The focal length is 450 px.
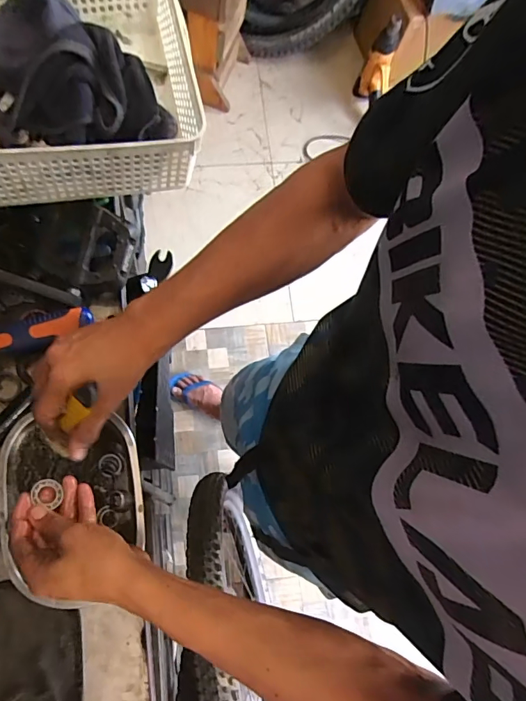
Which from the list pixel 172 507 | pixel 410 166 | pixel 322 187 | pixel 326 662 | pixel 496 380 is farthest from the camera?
pixel 172 507

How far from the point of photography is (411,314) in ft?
0.856

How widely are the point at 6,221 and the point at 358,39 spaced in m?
1.624

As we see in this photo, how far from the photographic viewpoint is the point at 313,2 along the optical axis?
6.043ft

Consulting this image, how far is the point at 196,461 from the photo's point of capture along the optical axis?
133.3 centimetres

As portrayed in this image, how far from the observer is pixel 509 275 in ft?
0.672

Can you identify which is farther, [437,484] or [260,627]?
[260,627]

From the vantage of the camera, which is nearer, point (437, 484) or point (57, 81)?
point (437, 484)

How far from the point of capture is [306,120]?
179.4 cm

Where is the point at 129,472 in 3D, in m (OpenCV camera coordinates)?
(-0.159, 0.146, 0.491)

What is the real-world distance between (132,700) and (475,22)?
2.009 ft

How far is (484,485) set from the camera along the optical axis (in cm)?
20.4

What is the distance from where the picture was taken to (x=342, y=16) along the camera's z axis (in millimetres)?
1780

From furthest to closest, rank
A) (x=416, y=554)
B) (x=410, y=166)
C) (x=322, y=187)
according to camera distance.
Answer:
(x=322, y=187) → (x=410, y=166) → (x=416, y=554)

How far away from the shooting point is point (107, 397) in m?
0.407

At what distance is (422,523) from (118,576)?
9.67 inches

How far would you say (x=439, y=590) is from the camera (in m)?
0.226

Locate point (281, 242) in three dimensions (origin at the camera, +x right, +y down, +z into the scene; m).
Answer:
(0.011, -0.087, 0.424)

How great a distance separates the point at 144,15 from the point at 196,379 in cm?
93.4

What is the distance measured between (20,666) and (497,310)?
0.531m

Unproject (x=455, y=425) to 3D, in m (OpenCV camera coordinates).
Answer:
(0.092, 0.041, 0.235)

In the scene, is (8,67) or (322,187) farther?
(8,67)

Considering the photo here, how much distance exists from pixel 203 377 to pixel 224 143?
84.9 cm
